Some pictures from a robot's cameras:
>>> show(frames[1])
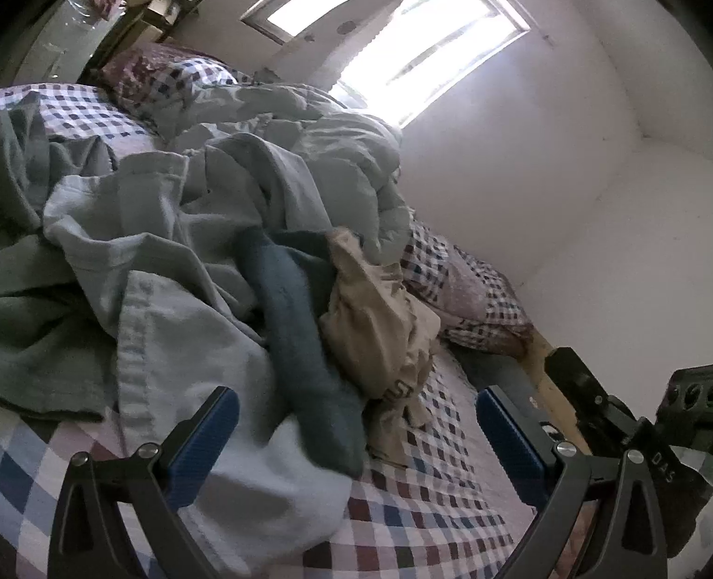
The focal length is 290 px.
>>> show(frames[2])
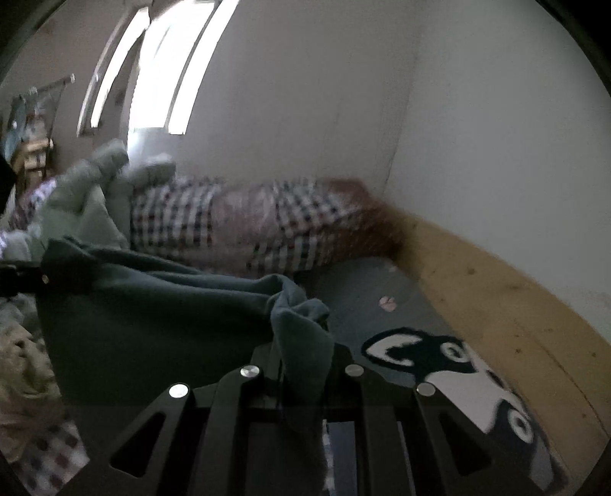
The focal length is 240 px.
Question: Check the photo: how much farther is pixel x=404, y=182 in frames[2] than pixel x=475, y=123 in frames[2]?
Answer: 0.481 m, approximately.

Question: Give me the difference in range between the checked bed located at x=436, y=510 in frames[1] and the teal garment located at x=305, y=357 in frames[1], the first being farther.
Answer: Looks like 0.051 m.

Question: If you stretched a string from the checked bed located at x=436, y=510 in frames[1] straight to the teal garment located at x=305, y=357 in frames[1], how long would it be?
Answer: Around 0.283 m.

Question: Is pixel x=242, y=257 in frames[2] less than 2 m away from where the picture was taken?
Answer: Yep.

